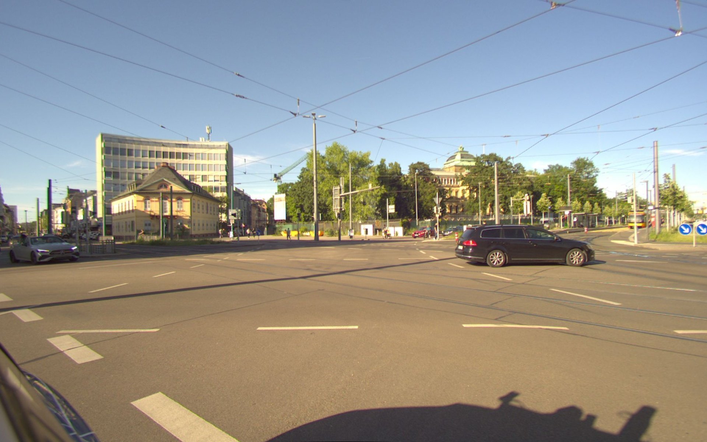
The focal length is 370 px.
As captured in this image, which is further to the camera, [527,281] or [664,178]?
[664,178]

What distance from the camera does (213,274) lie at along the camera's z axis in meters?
12.9

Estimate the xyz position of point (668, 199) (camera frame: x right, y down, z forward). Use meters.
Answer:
(33.02, -2.01, 37.84)

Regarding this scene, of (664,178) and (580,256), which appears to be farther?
(664,178)

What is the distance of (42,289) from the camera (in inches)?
394

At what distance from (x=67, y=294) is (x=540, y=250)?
45.4 ft

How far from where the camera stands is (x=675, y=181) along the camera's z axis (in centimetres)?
4507

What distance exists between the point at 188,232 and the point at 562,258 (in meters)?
72.3

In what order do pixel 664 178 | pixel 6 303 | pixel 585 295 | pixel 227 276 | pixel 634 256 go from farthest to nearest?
pixel 664 178 → pixel 634 256 → pixel 227 276 → pixel 6 303 → pixel 585 295

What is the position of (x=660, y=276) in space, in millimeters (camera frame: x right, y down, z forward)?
(8223, 1454, 9680)

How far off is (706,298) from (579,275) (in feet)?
10.3

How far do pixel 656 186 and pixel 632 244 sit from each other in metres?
21.5

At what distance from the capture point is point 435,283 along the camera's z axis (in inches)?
380

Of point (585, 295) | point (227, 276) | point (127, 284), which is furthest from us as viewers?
point (227, 276)

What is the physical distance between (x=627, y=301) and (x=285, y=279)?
27.2 ft

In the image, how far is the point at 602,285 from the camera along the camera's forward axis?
851cm

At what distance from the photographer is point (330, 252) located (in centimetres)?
2391

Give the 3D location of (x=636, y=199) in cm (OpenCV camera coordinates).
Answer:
(1862, -130, 2369)

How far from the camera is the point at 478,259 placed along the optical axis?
12.6 meters

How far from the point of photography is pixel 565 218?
5946cm

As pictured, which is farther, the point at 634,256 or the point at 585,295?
the point at 634,256

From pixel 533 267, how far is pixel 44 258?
2275cm

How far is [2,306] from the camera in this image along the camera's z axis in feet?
24.7
